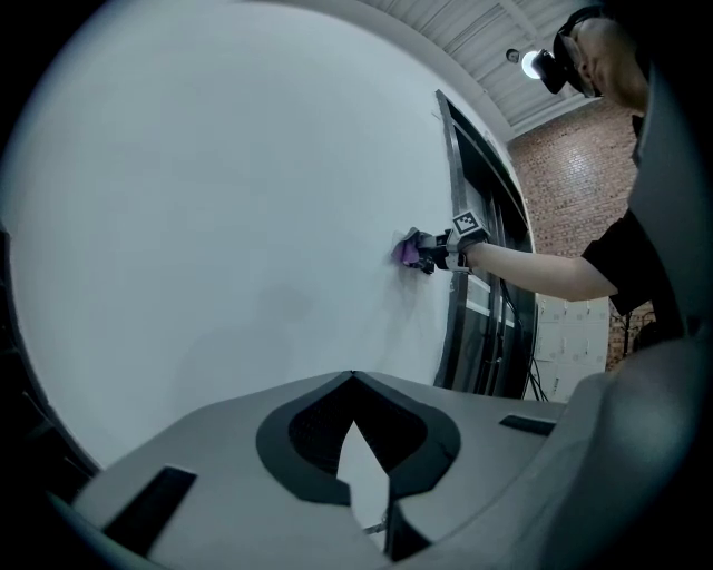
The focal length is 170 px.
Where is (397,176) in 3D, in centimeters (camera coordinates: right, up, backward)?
(13.9, 35.9, -51.9)

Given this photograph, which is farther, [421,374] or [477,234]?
[421,374]

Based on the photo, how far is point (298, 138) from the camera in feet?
1.23

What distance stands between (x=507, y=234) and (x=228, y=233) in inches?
97.00

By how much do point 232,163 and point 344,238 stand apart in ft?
1.11

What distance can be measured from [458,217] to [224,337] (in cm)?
59.8

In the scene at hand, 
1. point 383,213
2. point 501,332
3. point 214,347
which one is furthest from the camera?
point 501,332

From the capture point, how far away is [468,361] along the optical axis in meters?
0.92

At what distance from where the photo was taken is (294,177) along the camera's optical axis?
363 millimetres

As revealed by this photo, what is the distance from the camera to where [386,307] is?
1.434 feet

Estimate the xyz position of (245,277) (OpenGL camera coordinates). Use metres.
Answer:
(-0.221, 0.005, -0.300)

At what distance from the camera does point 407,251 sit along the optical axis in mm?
474

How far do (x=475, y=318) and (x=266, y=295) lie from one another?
1.20 metres

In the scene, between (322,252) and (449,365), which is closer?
(322,252)

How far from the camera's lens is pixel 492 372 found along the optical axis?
97.0 centimetres

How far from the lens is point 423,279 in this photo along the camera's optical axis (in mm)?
513

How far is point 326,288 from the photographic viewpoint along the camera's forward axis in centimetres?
37.2

